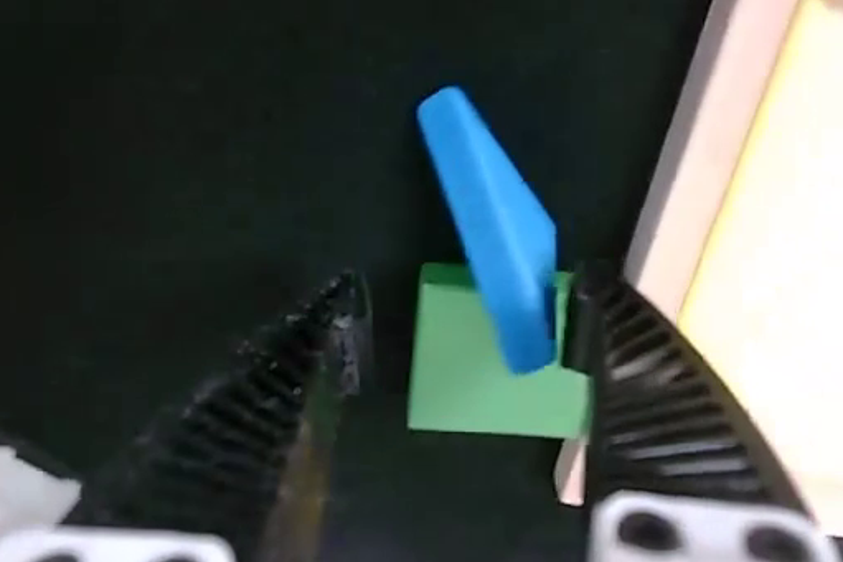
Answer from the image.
how long is the thing, the blue triangle
Answer in millimeters. Answer in a sentence. Answer: I'd guess 48 millimetres.
